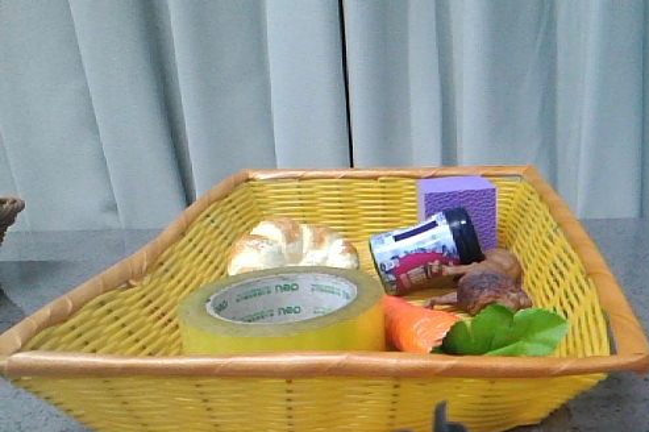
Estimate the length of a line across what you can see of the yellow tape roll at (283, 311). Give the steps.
Real size ≈ 10.5 cm
Edges: (179, 312), (381, 306)
Apparent size = √((381 − 179)² + (312 − 306)²) = 202 px
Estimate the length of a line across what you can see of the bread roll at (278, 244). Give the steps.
Real size ≈ 8.8 cm
Edges: (233, 247), (349, 241)
Apparent size = √((349 − 233)² + (247 − 241)²) = 116 px
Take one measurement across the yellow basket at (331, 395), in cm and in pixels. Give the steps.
Real size ≈ 28.8 cm
Edges: (33, 313), (628, 303)
Apparent size = √((628 − 33)² + (313 − 303)²) = 595 px
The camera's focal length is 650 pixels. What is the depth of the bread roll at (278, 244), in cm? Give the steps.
Depth = focal length × real size ÷ apparent size = 650 × 8.8 ÷ 116 = 49.3 cm
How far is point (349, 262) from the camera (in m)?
0.501
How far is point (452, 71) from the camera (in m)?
0.723
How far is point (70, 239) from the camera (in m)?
0.737
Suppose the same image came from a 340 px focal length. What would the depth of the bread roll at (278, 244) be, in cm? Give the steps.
Depth = focal length × real size ÷ apparent size = 340 × 8.8 ÷ 116 = 25.8 cm
